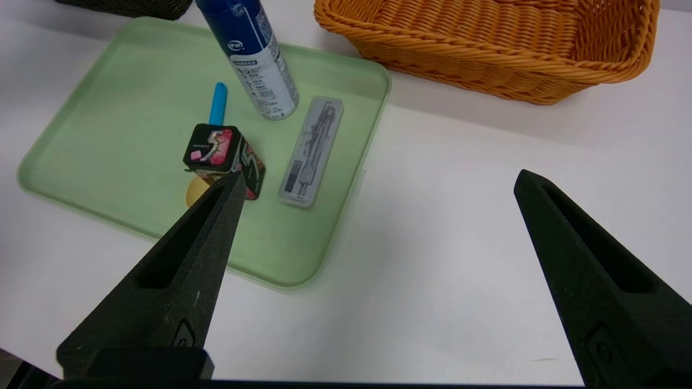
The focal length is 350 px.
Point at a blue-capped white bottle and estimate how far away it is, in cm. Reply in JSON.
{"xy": [236, 17], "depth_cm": 26.7}
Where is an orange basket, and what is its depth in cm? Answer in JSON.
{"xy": [580, 30], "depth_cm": 37.6}
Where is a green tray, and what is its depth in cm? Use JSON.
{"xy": [101, 163], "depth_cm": 40.1}
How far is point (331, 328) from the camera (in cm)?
30.8
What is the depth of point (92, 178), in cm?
39.5
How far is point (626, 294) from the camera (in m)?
0.070
